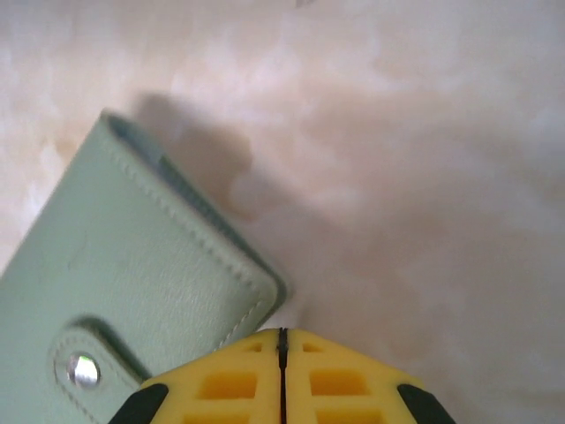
Measured in 3D, the distance from the marbled table near x=424, y=132 to the card holder near x=133, y=275 is 3.3 inches.
From where the picture was taken, the surface at x=329, y=83 is about 3.7 inches away.
The actual distance between the silver stud near x=84, y=372 and the surface at x=308, y=349 is close to 2.4 inches.
The camera is separated from the marbled table near x=424, y=132 by 3.5 inches.
The silver stud near x=84, y=372 has a depth from the camera of 3.6 inches.
The surface at x=433, y=245 sits 3.5 inches from the camera.
Taking depth into account, the surface at x=329, y=83 and the surface at x=187, y=206 are 2.0 inches apart.
The range from the camera to the surface at x=308, y=349 is 3.2 inches.
